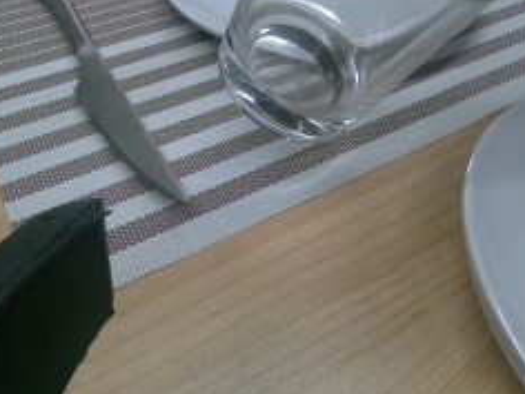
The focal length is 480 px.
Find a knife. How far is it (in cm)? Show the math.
Location: (98, 94)
Opposite edges: (80, 101), (114, 80)
Apparent size = sqrt((114 - 80)**2 + (101 - 80)**2) = 40 px
True size ~ 2.0 cm
Depth = focal length * true size / apparent size = 480 * 2.0 / 40 = 24.0 cm
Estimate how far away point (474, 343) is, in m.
0.16
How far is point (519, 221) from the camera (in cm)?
18.6
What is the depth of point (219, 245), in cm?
18.5
